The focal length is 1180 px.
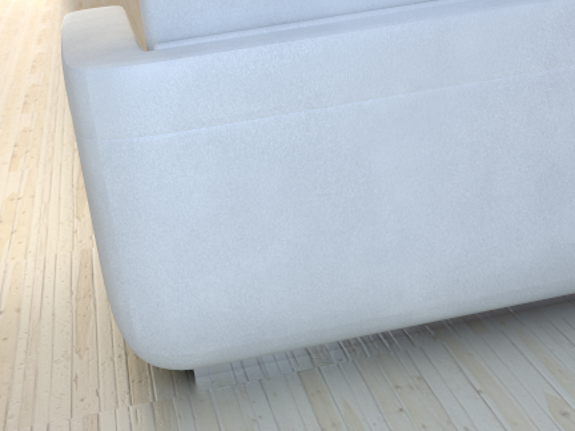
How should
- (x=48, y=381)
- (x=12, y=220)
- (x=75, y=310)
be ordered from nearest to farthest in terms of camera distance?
(x=48, y=381)
(x=75, y=310)
(x=12, y=220)

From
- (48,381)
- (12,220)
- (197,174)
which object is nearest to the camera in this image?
(197,174)

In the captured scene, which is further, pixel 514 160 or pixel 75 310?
pixel 75 310

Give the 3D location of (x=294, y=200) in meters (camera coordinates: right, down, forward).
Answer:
(0.01, -0.02, 1.86)

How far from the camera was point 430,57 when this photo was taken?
1.84 metres

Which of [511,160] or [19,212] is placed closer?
[511,160]

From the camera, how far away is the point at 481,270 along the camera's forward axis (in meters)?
1.96

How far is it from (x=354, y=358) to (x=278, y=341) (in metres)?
0.16

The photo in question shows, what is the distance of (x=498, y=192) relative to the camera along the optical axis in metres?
1.92

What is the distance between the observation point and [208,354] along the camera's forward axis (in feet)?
6.36

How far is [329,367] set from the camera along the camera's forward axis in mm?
2007

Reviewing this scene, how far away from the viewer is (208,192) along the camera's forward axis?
1.84m

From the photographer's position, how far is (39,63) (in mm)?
5617

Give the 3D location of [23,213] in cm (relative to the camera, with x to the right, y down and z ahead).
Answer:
(-70, -1, 318)

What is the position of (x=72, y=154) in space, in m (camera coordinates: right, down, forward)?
(-0.67, -0.19, 3.75)

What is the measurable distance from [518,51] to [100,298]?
1.07 metres

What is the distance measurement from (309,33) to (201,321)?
49 centimetres

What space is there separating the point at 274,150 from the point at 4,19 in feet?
19.8

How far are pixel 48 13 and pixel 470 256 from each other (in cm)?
596

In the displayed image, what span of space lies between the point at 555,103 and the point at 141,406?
2.76ft

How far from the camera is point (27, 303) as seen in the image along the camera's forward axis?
8.25 ft

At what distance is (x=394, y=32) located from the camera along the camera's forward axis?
1820mm
